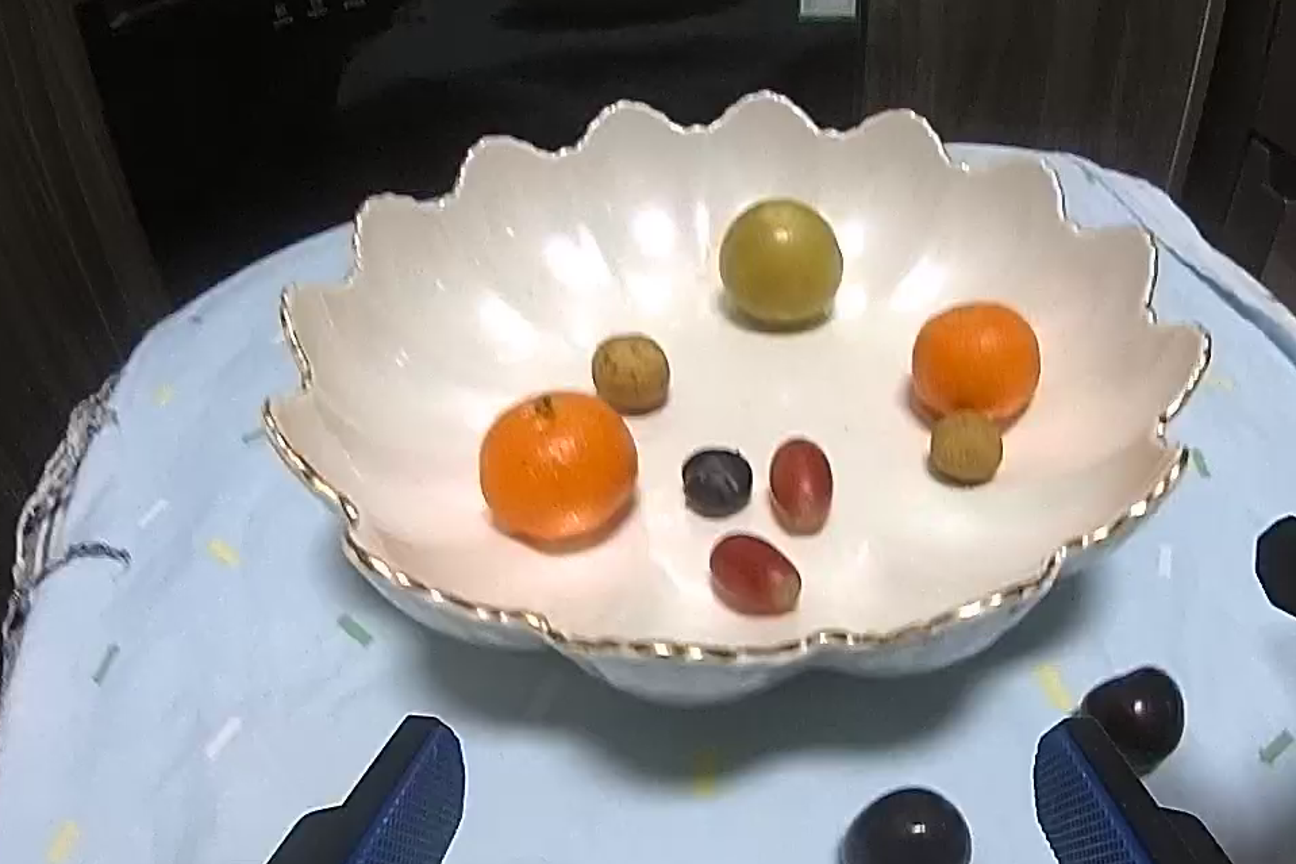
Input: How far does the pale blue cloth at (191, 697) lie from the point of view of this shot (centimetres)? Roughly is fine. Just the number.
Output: 20
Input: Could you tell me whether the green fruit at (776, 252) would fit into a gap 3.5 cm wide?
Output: no
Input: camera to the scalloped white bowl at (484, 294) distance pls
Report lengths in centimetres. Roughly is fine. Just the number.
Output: 30
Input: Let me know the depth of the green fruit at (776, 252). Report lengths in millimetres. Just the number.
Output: 291
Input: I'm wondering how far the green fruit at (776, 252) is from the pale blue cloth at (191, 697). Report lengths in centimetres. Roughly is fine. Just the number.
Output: 25
